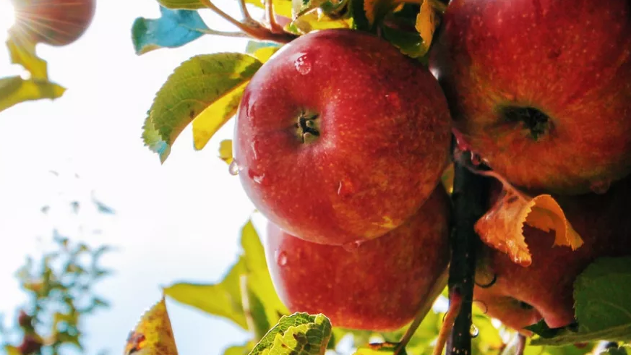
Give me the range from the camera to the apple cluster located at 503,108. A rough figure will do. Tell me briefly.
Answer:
The apple cluster located at 503,108 sits about 32 cm away.
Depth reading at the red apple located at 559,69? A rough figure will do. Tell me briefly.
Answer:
Roughly 30 cm from the viewpoint.
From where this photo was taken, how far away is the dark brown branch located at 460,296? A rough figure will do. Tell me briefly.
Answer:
About 32 cm.
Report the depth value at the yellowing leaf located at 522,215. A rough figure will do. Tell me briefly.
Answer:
The depth is 29 cm.
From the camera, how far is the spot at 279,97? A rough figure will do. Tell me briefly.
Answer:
Estimated at 32 cm.
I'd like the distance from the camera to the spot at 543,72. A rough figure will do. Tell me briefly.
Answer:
Approximately 30 cm.
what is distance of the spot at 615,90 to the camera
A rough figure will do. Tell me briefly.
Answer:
Roughly 29 cm.
